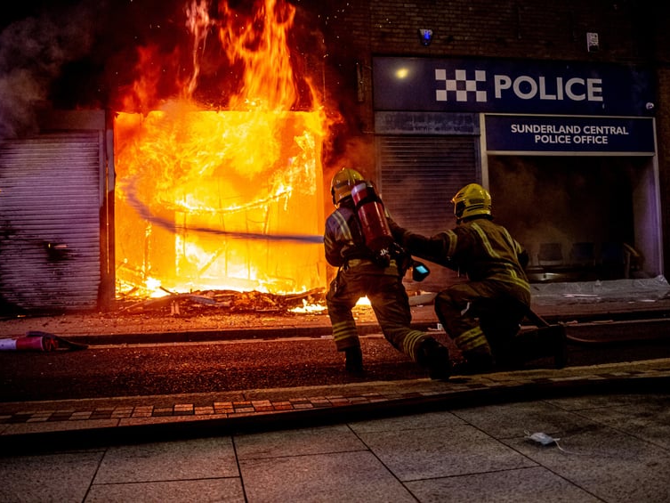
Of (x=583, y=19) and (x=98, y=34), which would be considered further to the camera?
(x=583, y=19)

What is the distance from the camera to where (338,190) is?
17.6ft

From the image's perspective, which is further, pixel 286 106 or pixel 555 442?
pixel 286 106

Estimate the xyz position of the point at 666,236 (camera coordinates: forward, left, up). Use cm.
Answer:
(1320, -709, 32)

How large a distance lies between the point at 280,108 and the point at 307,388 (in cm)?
818

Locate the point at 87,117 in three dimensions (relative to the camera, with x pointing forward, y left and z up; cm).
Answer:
(1091, 429, 233)

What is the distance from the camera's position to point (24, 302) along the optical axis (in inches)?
426

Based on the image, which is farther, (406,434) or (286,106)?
(286,106)

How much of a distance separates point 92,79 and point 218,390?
8132mm

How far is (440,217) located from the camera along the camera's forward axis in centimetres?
1246

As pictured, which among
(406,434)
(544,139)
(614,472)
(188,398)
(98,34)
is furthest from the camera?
(544,139)

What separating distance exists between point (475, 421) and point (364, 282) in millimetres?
1816

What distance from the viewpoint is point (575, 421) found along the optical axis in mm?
3319

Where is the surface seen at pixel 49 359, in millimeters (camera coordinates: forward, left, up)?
(6267, 2846, -1073)

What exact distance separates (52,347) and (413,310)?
18.3 feet

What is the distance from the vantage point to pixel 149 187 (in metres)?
12.3

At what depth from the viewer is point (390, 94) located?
12.2m

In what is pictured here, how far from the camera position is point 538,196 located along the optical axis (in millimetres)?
13998

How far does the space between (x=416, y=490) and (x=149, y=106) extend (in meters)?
10.1

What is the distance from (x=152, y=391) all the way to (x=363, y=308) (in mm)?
6105

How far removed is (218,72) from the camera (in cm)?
1149

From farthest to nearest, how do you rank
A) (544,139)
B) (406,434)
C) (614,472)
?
(544,139), (406,434), (614,472)

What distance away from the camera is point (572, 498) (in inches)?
91.7
